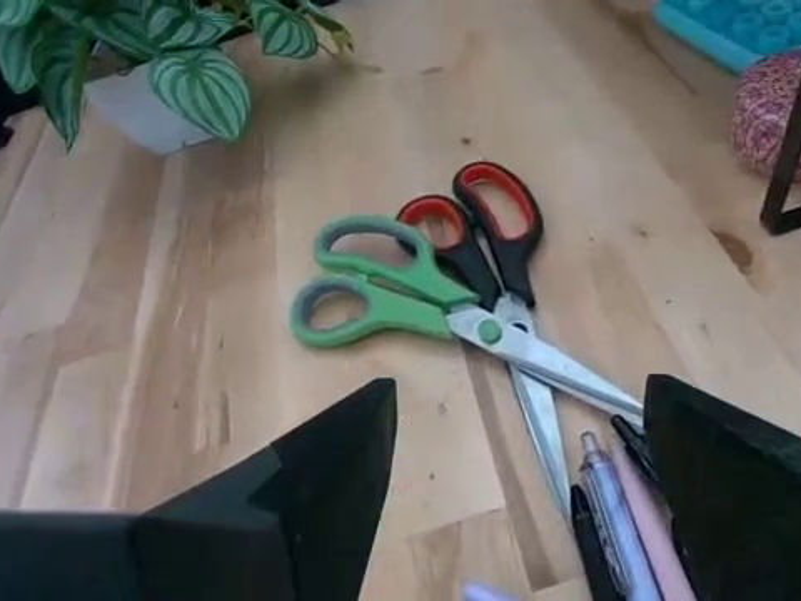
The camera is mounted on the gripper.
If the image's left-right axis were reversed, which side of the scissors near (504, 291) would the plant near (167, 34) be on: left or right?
right
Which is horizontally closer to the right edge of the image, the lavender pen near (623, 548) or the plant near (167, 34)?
the lavender pen
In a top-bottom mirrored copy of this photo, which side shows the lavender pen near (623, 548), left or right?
right
